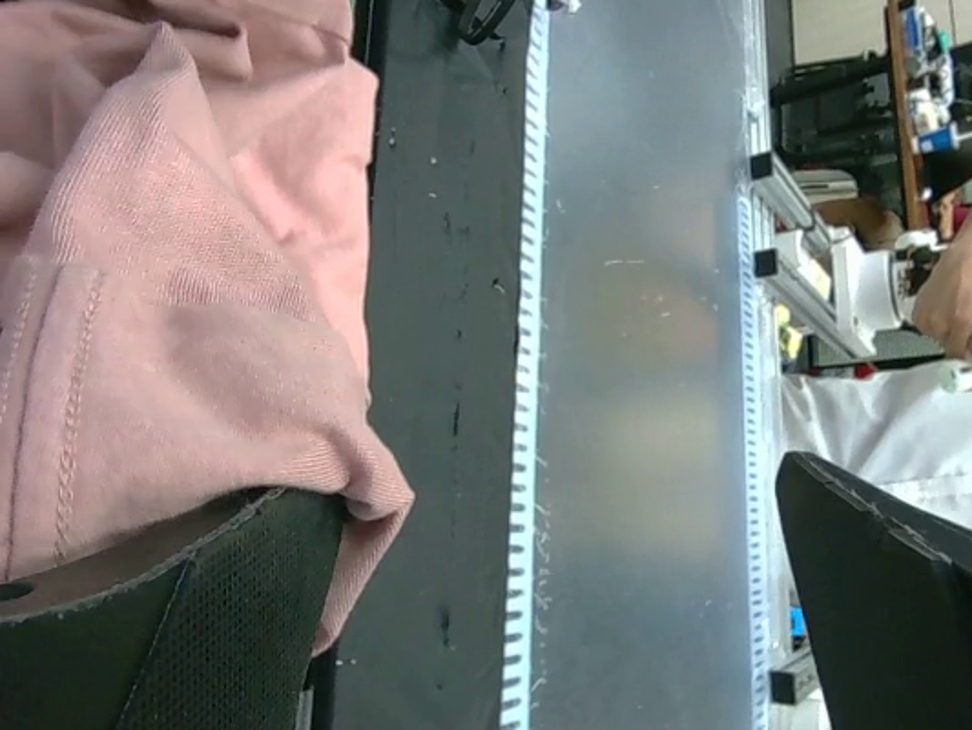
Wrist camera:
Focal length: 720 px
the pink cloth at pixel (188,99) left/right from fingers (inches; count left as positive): +3.1
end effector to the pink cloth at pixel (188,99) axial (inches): 2.3
